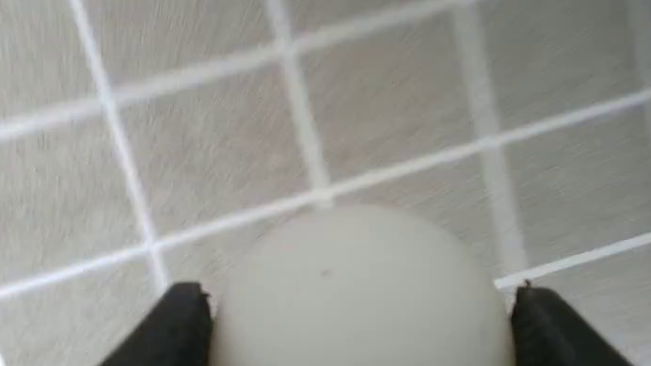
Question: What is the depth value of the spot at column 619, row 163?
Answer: About 23.5 centimetres

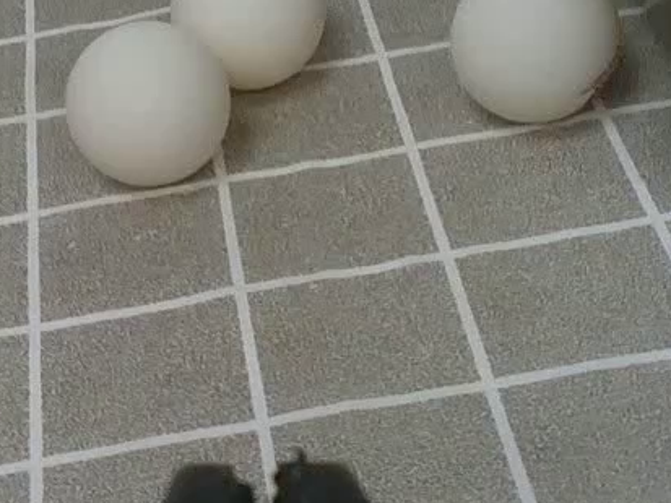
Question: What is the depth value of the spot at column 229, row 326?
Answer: About 33.0 centimetres

